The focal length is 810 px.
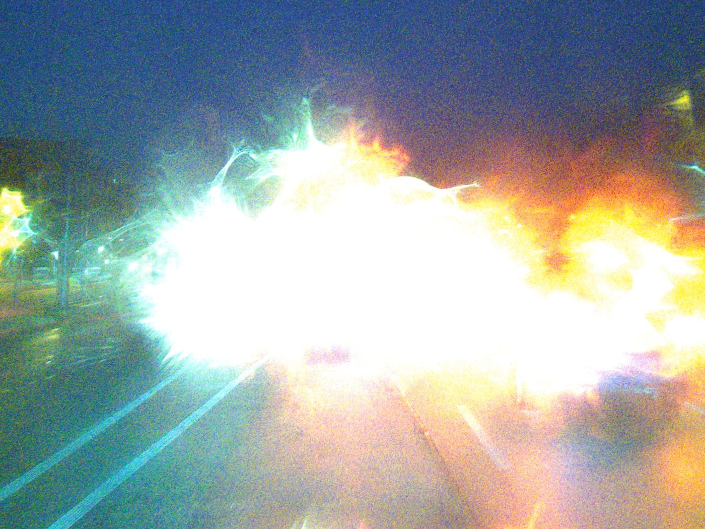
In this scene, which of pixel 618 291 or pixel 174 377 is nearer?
pixel 618 291

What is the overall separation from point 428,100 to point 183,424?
54.9 m

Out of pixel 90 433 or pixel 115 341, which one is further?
pixel 115 341

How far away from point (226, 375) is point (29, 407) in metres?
3.22

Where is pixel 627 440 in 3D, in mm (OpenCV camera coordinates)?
(2644, 1606, 7730)

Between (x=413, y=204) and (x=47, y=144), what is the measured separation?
105 ft

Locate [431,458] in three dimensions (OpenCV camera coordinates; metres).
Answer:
(0.66, 1.53, 6.73)

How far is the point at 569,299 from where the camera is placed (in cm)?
811

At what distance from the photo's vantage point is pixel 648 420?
26.1 feet

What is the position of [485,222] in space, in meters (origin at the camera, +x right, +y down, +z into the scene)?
(10.05, -3.03, 61.35)

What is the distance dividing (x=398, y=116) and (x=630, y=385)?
54.5m

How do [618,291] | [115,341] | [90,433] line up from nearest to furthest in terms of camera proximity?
[90,433], [618,291], [115,341]

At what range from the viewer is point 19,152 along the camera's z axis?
2990 centimetres

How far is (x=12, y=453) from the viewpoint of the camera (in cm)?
684

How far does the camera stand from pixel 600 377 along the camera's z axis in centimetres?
801

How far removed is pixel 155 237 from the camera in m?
38.8

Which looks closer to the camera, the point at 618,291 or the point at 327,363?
the point at 618,291

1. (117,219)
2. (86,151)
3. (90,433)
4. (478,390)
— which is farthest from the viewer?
(117,219)

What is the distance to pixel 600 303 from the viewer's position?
8047 millimetres

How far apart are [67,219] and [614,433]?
19.8m

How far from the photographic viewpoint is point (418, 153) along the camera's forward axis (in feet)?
201

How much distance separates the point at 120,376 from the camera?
37.9ft

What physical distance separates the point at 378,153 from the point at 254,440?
181 feet
